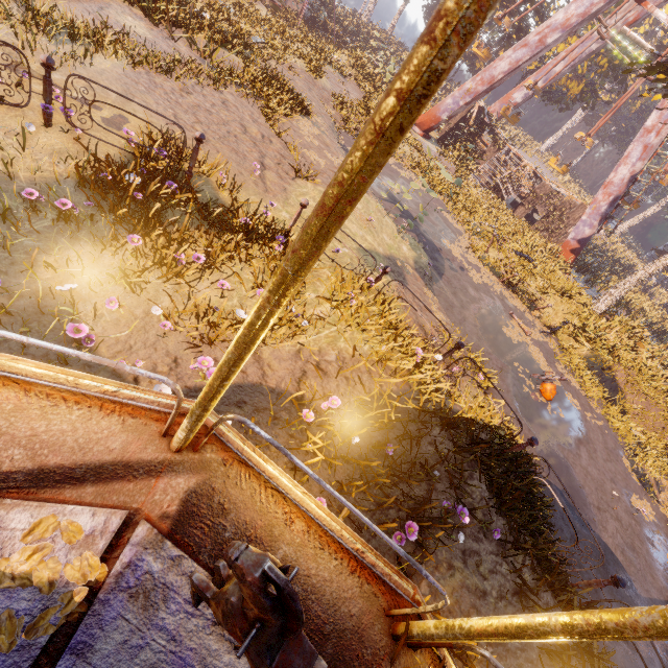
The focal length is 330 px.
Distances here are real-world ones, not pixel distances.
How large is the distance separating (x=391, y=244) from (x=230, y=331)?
7453 millimetres

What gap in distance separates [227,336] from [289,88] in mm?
12727

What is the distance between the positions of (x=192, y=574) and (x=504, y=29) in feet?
123

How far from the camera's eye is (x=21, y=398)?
1.88 metres

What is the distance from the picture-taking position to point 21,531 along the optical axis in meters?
1.63

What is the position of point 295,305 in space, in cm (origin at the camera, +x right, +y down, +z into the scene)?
(-61, -46, 537)

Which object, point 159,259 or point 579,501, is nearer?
point 159,259

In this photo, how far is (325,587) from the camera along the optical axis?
85.1 inches

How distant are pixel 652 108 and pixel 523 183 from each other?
202 ft

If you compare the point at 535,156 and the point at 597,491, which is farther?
the point at 535,156

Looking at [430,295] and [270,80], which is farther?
[270,80]

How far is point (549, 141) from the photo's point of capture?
64312 millimetres

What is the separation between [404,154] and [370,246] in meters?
13.7

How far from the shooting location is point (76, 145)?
16.9 ft

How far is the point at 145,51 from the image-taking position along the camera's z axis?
832 centimetres

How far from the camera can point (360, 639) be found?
2.10m

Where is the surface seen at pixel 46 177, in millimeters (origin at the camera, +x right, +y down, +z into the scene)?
(-3915, -2124, 4547)

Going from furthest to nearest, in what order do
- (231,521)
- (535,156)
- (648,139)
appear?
(535,156)
(648,139)
(231,521)

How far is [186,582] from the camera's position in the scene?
1.86m

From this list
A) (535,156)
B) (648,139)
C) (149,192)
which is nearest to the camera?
(149,192)

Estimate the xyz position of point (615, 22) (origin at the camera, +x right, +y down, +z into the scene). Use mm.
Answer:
(19120, -21178, 22703)

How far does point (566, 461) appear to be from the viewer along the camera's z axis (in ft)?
28.7

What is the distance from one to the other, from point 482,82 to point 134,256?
28.4 meters
